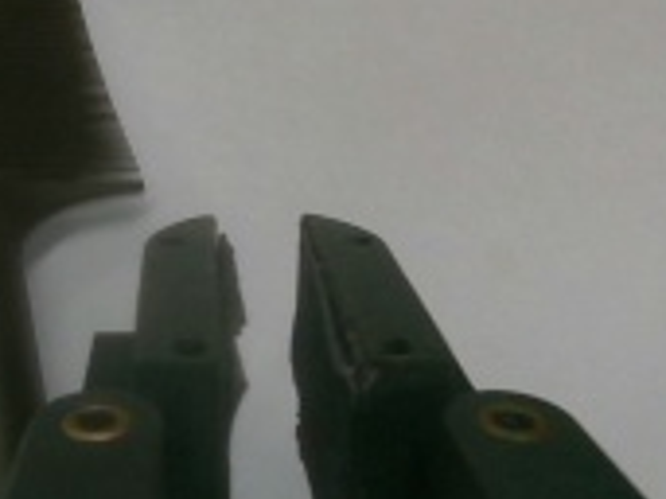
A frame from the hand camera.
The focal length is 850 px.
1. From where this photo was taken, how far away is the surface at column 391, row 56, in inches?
8.8 in from the camera.
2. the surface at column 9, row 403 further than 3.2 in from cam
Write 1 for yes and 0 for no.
1
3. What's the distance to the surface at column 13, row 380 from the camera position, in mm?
It's roughly 134 mm from the lens.
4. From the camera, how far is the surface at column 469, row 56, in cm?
Estimated at 23.4 cm.
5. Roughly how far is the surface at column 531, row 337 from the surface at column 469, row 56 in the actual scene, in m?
That's roughly 0.082 m.
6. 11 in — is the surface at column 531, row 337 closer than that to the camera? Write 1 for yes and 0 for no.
1
